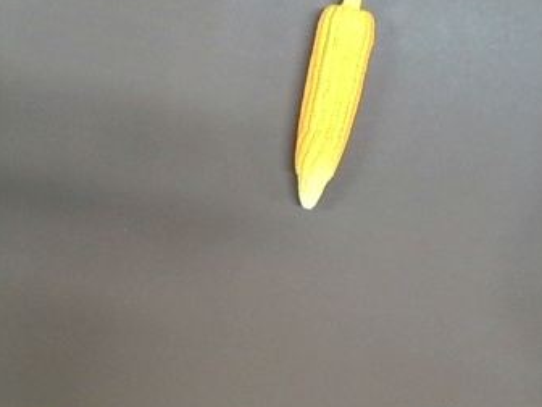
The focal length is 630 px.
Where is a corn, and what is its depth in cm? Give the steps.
Location: (346, 34)
Edge pixels: (306, 84), (361, 97)
Apparent size = √((361 - 306)² + (97 - 84)²) = 57 px
Physical size ≈ 4.8 cm
Depth = focal length × physical size / apparent size = 630 × 4.8 / 57 = 53.1 cm
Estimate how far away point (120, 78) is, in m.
0.566
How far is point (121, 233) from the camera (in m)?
0.598
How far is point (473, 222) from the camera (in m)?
0.589
